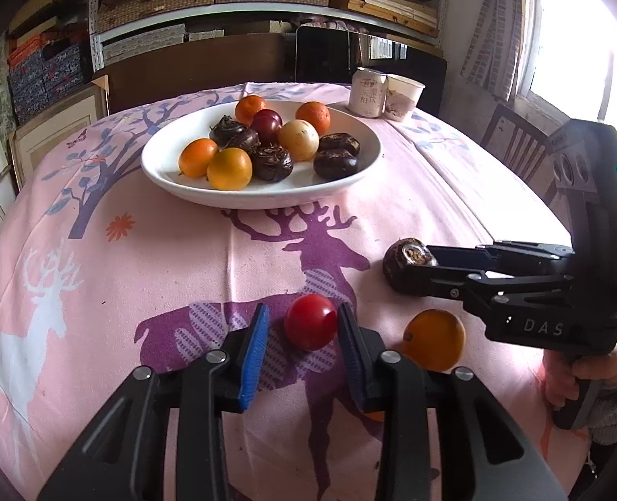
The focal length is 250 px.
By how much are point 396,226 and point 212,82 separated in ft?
3.546

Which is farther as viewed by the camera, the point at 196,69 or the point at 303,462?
the point at 196,69

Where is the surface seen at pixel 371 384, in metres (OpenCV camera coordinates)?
(0.020, 0.042, 0.068)

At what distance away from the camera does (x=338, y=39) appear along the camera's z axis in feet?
5.824

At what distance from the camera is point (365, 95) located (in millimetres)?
363

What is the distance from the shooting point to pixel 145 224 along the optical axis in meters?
0.178

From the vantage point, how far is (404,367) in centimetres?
7.0

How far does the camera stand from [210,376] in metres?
0.065

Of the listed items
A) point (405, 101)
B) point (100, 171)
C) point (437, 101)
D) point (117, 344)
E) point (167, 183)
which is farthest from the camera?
point (437, 101)

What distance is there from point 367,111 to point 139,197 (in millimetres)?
383

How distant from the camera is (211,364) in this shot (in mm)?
70

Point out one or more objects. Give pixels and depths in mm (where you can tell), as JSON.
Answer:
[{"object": "dark water chestnut", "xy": [405, 263]}, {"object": "wooden chair", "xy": [515, 141]}, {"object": "paper cup", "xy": [404, 92], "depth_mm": 348}, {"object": "red tomato", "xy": [309, 322], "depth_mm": 114}, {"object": "drink can", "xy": [368, 92], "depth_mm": 356}, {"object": "white oval plate", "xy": [346, 181], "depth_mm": 176}]

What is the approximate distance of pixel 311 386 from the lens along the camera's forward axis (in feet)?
0.386

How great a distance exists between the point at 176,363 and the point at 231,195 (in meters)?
0.109

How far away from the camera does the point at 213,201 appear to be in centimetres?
16.1

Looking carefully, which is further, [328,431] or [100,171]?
[100,171]

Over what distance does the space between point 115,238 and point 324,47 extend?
8.430 feet

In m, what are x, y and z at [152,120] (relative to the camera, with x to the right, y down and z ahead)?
(-0.280, -0.236, 0.337)
